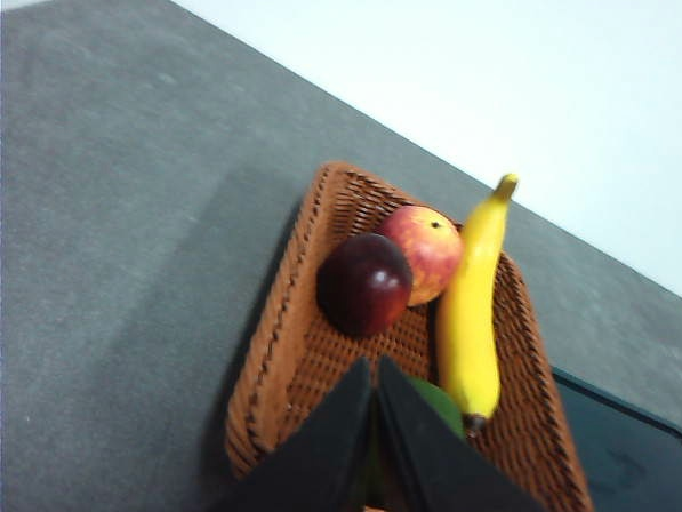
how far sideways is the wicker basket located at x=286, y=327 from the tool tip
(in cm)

4.4 cm to the left

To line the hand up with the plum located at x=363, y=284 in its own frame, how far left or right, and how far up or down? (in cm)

0.7 cm to the left / 6.3 cm down

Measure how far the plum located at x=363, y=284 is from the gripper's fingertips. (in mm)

199 mm

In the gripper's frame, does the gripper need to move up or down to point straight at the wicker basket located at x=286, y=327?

down

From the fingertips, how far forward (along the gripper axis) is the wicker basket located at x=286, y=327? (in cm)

11.7 cm

